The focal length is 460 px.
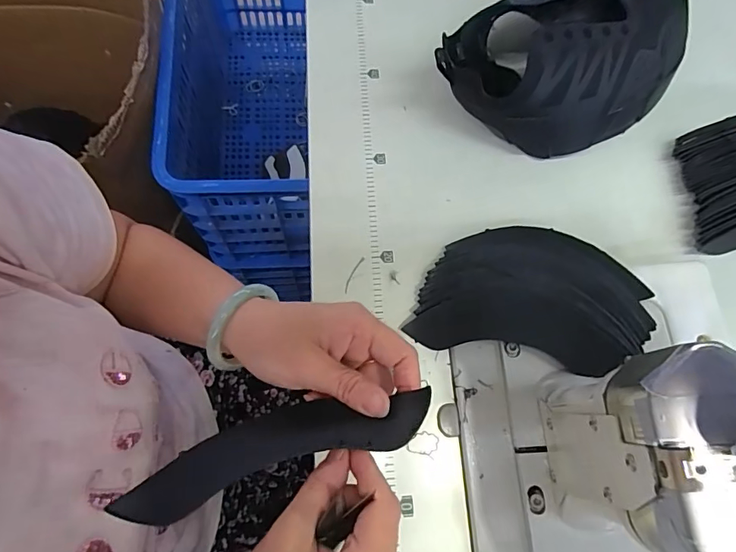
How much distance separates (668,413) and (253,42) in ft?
3.58

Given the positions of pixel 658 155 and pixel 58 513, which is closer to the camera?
pixel 58 513

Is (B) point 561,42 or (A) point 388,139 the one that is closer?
(B) point 561,42

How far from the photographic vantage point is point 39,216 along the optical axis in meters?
0.26

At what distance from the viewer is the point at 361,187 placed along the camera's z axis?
1.399ft

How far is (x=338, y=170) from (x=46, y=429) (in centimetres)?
29.9

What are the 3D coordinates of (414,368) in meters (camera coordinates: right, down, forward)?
(0.027, 0.054, 0.264)

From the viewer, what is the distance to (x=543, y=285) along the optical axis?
0.36m

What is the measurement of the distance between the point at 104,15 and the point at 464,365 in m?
1.02

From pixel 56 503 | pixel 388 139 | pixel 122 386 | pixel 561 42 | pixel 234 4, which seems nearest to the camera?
pixel 56 503

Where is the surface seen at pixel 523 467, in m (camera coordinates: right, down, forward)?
(0.117, 0.143, 0.341)

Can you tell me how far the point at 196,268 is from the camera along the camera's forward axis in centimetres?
33.6

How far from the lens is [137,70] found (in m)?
0.59

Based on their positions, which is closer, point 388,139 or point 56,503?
point 56,503

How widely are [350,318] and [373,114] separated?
0.26 metres

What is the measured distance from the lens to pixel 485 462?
349 mm

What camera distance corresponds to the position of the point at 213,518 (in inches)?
17.35

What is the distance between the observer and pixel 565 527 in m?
0.33

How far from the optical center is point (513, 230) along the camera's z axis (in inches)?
16.02

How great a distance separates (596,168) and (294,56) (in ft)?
2.67

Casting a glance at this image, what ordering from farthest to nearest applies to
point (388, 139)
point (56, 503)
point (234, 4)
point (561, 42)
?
1. point (234, 4)
2. point (388, 139)
3. point (561, 42)
4. point (56, 503)

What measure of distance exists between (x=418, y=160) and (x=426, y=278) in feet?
0.39

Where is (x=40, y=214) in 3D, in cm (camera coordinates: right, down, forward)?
(-18.6, -3.5, 25.9)
